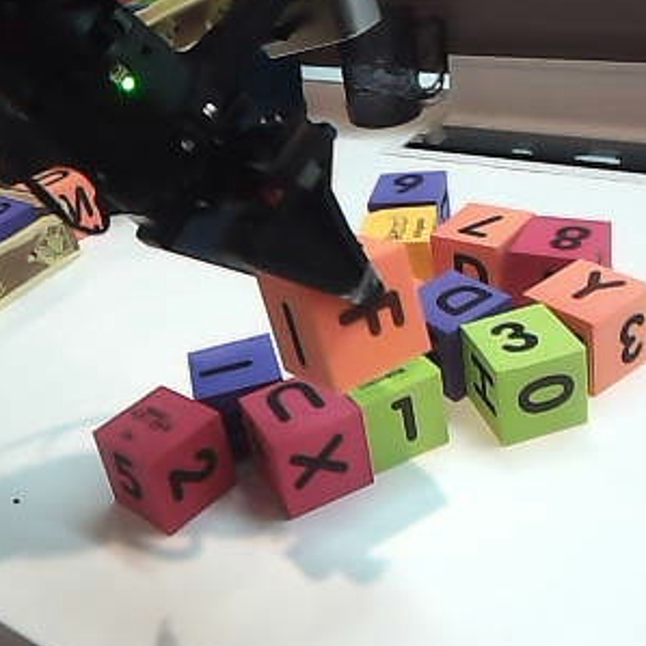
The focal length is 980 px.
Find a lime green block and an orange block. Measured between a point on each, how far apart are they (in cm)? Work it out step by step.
Lime green block: pixel (402, 405), depth: about 51.9 cm
Orange block: pixel (599, 301), depth: about 54.8 cm
Difference across the image: about 12.6 cm
Depth difference = 54.8 - 51.9 = 2.9 cm
Distance = sqrt(difference across the image^2 + depth difference^2) = sqrt(12.6^2 + 2.9^2) = 12.9 cm
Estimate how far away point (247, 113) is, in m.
0.37
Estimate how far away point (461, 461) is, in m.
0.53
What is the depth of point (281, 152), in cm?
34.0
